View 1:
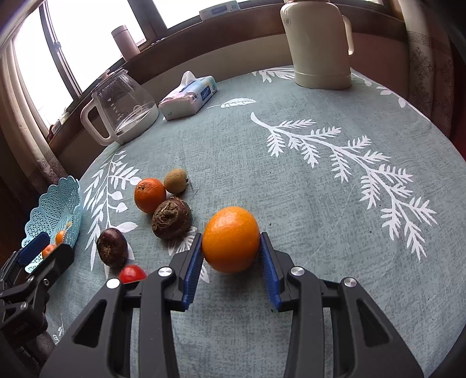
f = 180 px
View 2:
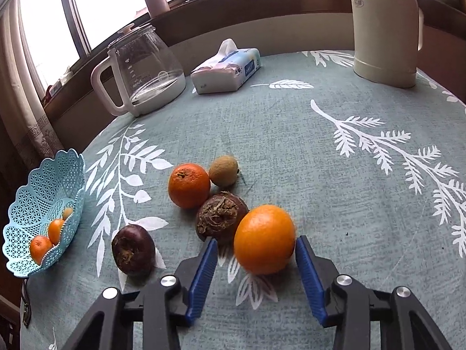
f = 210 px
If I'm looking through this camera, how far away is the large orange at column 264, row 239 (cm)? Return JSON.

{"value_cm": 10.9}

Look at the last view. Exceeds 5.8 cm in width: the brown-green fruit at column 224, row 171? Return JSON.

{"value": false}

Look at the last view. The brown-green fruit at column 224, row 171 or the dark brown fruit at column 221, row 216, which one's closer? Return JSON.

{"value": "dark brown fruit"}

